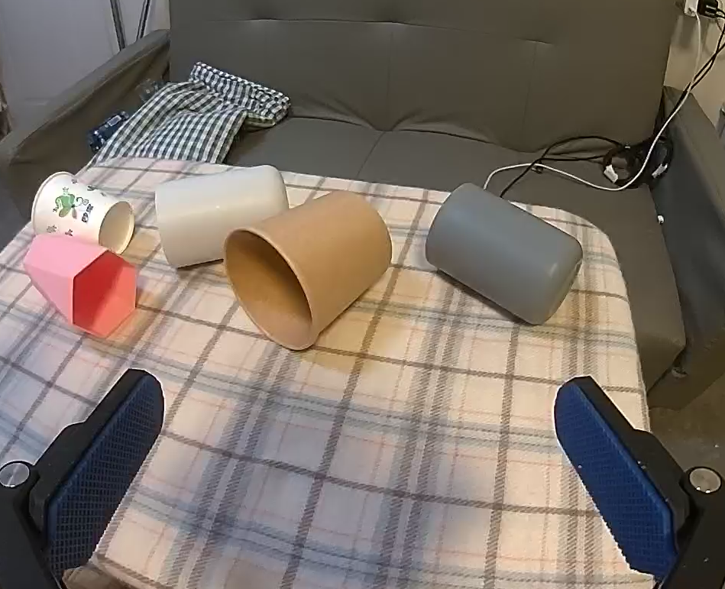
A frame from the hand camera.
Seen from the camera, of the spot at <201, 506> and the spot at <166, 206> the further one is the spot at <166, 206>.
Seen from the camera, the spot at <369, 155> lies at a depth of 87.5 centimetres.
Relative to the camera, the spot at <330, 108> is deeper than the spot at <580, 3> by 27.5 centimetres.
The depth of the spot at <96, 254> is 29.2 centimetres.
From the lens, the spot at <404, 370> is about 30.6 centimetres away.
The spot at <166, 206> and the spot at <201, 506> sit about 21.3 centimetres from each other.
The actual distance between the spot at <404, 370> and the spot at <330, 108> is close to 81.0 centimetres.
